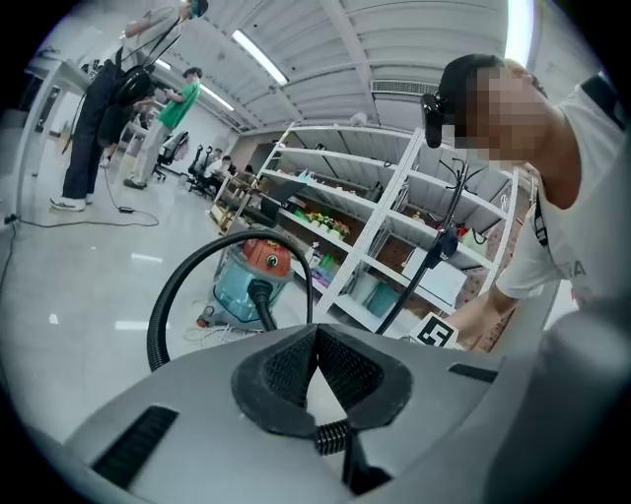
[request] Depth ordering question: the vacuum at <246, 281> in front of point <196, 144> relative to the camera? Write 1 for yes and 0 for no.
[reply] 1
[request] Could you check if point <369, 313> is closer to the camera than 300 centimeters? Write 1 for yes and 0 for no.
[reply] 1
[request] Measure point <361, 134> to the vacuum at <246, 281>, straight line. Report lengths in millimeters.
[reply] 1977
